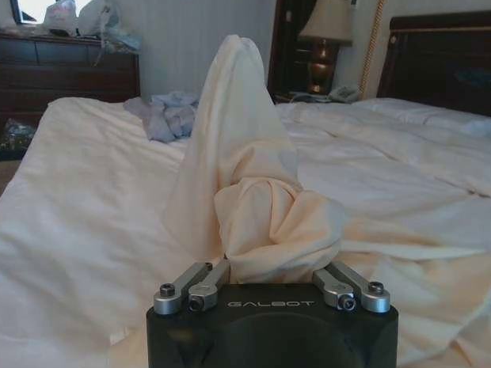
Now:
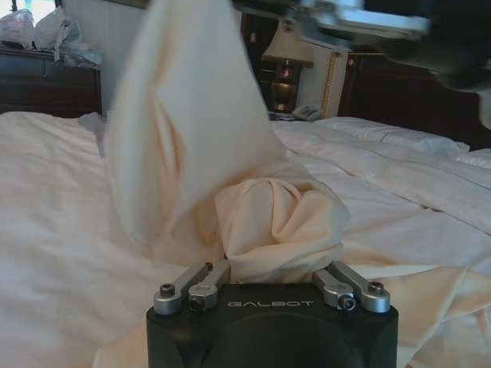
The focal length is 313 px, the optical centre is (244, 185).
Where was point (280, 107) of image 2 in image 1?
[316, 88]
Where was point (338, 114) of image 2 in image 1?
[378, 95]
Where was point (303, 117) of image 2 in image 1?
[340, 99]
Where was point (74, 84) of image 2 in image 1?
[115, 69]
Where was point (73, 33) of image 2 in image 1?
[113, 19]
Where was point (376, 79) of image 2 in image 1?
[420, 57]
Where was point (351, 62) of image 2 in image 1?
[393, 39]
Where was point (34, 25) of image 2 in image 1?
[78, 13]
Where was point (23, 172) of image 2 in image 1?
[83, 155]
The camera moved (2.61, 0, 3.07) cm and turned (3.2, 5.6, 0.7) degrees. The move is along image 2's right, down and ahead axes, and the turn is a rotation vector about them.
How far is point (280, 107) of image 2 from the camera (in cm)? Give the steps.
Same point in image 1: (316, 88)
Lens distortion: small
Corrected for the turn = (316, 88) rotated by (-3.2, -5.6, -0.7) degrees = (283, 108)
Shift in x = 283 - 280 = 3 px, too small to triangulate
Depth ~ 266.3 cm
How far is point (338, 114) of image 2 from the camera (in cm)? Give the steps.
Same point in image 1: (378, 95)
Lens distortion: small
Corrected for the turn = (378, 95) rotated by (-3.2, -5.6, -0.7) degrees = (341, 115)
Shift in x = 341 - 338 = 3 px, too small to triangulate
Depth ~ 239.9 cm
